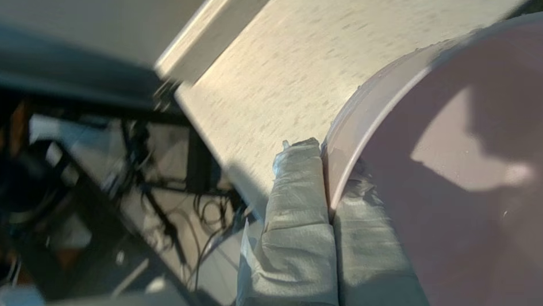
> Measure the spot at <157, 41> to the spot at <265, 50>, straight line. Answer in inches.
3.9
> Checking: how far is the spot at <411, 34> from the spot at <191, 82>, in inches?
8.2
> Which of the spot at <228, 38> and the spot at <411, 34> is the camera farther from?
spot at <228, 38>
> need distance the spot at <279, 30> to the spot at <316, 103>
Answer in inches.
3.0
> The spot at <157, 41> is how far from the camera, in inches?
13.8
> For this image, determine the depth of the spot at <279, 30>. Answer in inches.
13.3
